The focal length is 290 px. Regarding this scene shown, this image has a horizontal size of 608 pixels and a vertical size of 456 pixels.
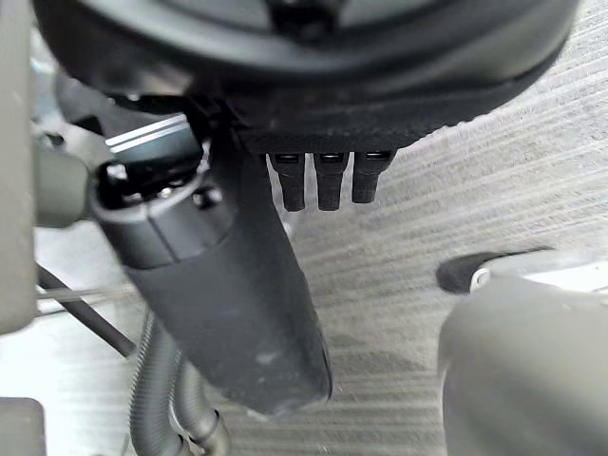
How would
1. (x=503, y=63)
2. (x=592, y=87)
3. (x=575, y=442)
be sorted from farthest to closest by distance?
(x=592, y=87), (x=575, y=442), (x=503, y=63)

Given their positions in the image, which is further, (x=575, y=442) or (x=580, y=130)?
(x=580, y=130)

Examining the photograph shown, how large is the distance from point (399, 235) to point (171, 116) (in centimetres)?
60.5

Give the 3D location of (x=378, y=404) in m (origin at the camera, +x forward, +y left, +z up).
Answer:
(0.600, -0.149, -0.363)

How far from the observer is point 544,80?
523mm

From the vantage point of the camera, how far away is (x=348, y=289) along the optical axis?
636 mm

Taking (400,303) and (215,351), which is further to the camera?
(400,303)

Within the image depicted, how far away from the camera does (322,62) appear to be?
0.041 meters

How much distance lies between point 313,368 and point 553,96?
68.4 cm

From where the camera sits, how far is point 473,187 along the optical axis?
55.9 centimetres

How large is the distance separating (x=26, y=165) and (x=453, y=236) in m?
0.616

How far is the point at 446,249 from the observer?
56.7cm

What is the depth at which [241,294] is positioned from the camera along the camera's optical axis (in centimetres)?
6.0

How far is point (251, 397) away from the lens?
83 millimetres

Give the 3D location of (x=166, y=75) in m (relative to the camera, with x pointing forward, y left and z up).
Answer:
(0.043, 0.021, 0.023)

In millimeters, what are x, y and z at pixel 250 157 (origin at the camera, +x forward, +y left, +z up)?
(67, 13, 17)

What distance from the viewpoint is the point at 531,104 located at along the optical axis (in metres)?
0.528

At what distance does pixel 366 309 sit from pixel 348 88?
24.22 inches

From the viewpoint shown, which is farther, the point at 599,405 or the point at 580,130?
the point at 580,130

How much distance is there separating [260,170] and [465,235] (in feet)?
1.912

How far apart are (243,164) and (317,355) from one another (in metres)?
0.064

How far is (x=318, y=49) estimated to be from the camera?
0.040 m

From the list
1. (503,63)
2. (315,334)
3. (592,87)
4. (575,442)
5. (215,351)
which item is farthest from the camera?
(592,87)
